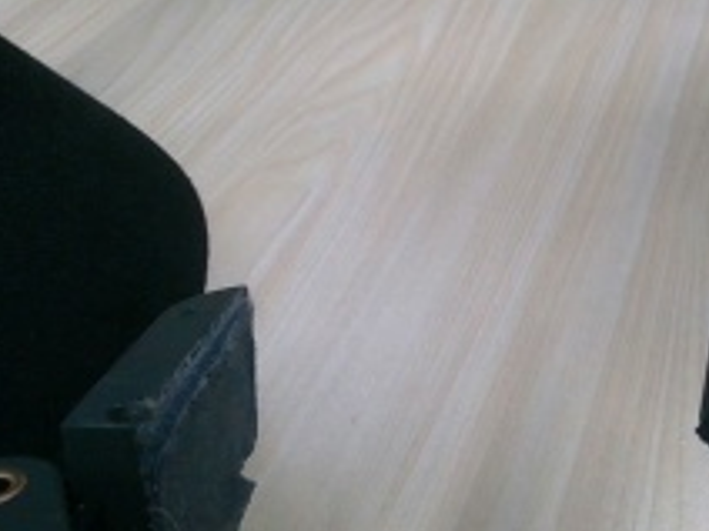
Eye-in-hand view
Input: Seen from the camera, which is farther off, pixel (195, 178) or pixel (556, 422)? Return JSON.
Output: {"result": "pixel (195, 178)"}
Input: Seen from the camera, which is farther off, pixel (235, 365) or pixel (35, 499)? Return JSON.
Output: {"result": "pixel (235, 365)"}
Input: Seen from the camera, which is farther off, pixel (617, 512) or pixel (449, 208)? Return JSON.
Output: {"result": "pixel (449, 208)"}
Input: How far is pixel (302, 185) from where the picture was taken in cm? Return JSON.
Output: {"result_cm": 29.3}
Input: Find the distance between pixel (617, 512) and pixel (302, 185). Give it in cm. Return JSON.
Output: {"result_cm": 17.0}
